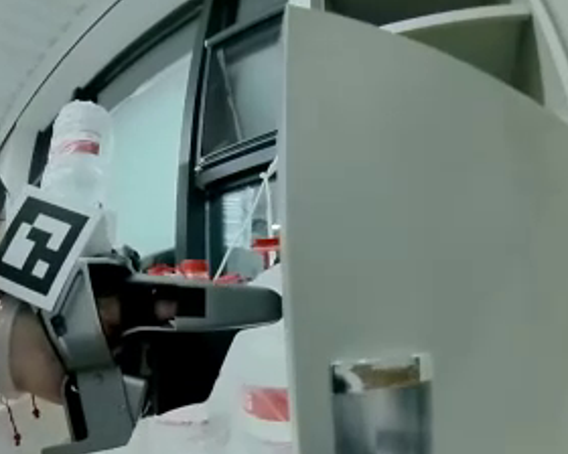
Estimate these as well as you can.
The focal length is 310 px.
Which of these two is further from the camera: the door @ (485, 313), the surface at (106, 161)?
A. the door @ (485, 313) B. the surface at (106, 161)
B
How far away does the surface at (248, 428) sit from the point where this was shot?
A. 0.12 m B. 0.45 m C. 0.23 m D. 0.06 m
B
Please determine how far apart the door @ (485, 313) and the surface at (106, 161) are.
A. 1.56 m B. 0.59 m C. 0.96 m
A
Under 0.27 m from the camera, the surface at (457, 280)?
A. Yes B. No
A
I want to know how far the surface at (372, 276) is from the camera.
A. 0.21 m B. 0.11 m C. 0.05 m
B
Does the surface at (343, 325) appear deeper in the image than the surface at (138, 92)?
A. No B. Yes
A
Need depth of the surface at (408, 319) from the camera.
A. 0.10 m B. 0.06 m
A
